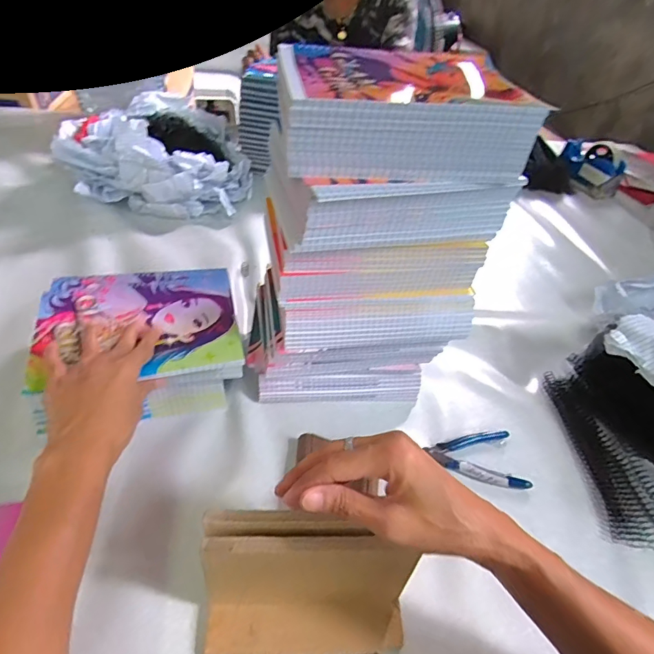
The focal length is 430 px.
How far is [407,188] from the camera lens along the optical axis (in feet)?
1.160

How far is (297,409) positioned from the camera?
0.529m

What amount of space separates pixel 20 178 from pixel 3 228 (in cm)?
19.0

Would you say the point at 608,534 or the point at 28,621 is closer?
the point at 28,621

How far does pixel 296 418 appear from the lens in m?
0.520

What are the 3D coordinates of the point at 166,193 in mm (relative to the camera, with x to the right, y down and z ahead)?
(-287, -238, 775)

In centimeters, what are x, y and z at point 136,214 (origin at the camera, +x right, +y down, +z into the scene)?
(-35.7, -21.1, 81.5)

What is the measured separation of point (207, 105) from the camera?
0.973 m

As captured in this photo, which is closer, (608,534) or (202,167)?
(608,534)

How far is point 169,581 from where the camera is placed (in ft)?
1.222

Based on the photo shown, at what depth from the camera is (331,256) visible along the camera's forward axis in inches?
15.46

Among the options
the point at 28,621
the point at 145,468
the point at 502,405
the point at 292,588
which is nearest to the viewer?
the point at 28,621

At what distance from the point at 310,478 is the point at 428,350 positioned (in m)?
0.258

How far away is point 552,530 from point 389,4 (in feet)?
4.269

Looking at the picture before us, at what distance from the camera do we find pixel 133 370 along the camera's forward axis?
0.390 meters

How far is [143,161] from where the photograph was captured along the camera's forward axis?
2.477ft

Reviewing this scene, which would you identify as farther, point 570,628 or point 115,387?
point 115,387

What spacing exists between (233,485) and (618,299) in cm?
51.8

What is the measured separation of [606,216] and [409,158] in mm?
940

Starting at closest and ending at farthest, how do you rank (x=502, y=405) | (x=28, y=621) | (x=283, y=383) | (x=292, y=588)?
(x=28, y=621) < (x=292, y=588) < (x=283, y=383) < (x=502, y=405)

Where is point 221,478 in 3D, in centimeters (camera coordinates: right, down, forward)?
(-10.8, 15.4, 44.2)

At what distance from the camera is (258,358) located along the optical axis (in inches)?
20.01

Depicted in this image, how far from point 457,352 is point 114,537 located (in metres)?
0.464
